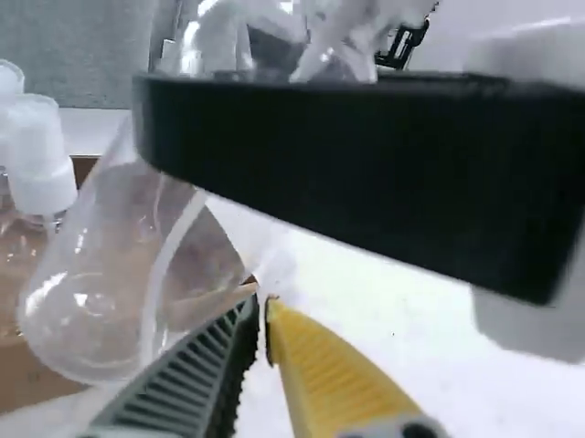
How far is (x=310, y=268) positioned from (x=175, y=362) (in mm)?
255

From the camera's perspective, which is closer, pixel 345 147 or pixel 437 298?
pixel 345 147

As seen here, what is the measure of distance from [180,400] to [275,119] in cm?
5.9

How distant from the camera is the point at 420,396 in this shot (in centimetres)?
27.3

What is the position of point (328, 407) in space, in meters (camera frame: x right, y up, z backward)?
(0.007, -0.037, -0.083)

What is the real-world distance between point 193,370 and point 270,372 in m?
0.181

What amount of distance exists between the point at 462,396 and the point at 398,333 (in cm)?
5.8

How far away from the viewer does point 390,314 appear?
1.062ft

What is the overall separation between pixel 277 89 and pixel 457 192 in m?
0.030

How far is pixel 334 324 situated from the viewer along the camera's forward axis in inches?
11.93

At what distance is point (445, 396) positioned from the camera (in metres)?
0.277

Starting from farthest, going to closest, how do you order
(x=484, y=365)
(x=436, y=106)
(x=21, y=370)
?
(x=484, y=365)
(x=21, y=370)
(x=436, y=106)

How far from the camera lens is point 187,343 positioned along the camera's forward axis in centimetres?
10.0

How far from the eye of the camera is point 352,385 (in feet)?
0.290

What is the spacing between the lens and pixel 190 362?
9.5cm

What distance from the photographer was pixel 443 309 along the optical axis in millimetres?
342

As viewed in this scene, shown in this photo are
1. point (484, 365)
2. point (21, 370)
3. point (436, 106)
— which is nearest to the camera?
point (436, 106)

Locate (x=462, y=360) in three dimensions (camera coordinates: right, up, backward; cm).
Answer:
(12.4, -10.3, -30.4)

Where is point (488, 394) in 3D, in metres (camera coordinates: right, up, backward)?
(0.134, -0.121, -0.286)

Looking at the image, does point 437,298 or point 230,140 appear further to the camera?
point 437,298

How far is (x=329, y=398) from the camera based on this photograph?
0.085 meters

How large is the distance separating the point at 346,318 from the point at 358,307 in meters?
0.016
